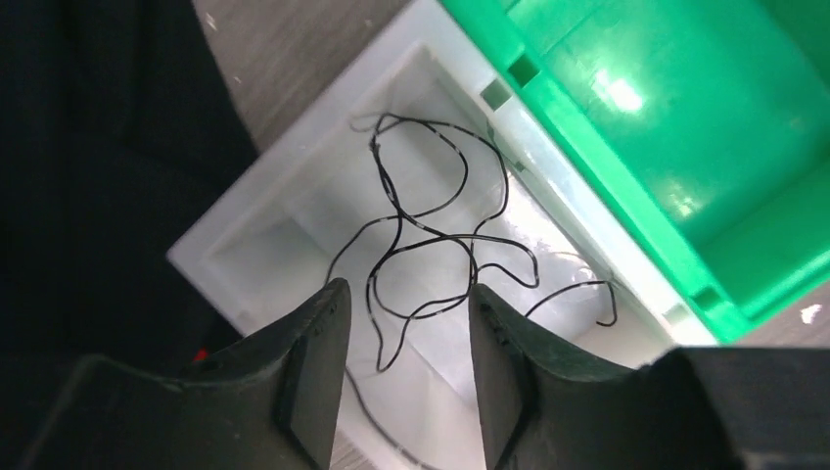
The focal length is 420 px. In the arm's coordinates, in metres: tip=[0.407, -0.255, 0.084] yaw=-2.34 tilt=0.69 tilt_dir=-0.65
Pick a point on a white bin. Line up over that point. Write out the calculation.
White bin: at (254, 211)
Where the gripper would land: (422, 249)
Gap right in the image ≈ -0.050 m
Gap up in the image ≈ 0.028 m
Image right, in the arm's axes = (cos(yaw), sin(yaw)) = (cos(-2.34), sin(-2.34)) = (-0.696, -0.718)
Image up, in the arm's axes = (-sin(yaw), cos(yaw)) = (0.718, -0.696)
Move = gap right × image right + gap up × image up = -0.050 × (-0.696, -0.718) + 0.028 × (0.718, -0.696) = (0.055, 0.016) m
Goal = tip + move = (0.407, -0.255) + (0.055, 0.016) = (0.462, -0.239) m
Length of the move = √(0.055² + 0.016²) = 0.057 m
Lined up before the move (within 0.02 m)? 0.057 ≥ 0.02, so no
